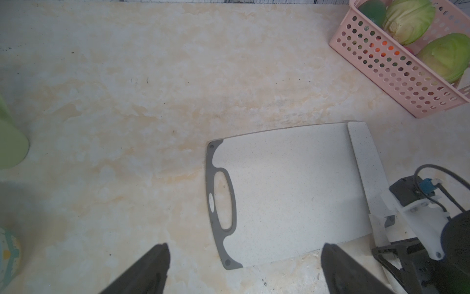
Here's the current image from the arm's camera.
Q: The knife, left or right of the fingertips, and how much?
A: 0.251 m to the right.
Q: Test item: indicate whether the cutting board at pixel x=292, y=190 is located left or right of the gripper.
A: Right.
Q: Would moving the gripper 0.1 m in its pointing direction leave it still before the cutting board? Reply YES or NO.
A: YES.
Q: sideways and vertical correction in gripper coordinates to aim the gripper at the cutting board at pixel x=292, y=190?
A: 0.095 m to the right and 0.099 m down.
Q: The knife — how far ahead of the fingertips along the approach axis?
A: 0.215 m.
